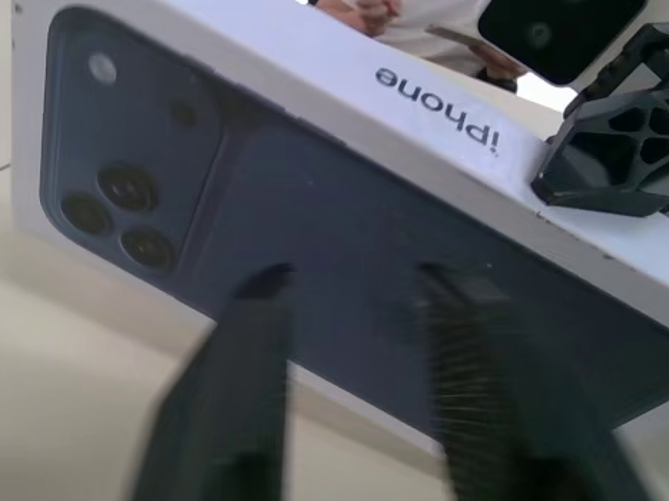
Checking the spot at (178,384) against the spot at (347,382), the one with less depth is the spot at (178,384).
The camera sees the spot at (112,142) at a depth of 132 millimeters.
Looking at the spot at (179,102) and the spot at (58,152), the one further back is the spot at (58,152).
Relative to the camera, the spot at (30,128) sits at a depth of 138 millimeters.
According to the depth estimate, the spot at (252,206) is 134 millimeters from the camera.
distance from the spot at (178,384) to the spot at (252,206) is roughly 69 millimeters
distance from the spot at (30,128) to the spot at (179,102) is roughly 48 millimeters
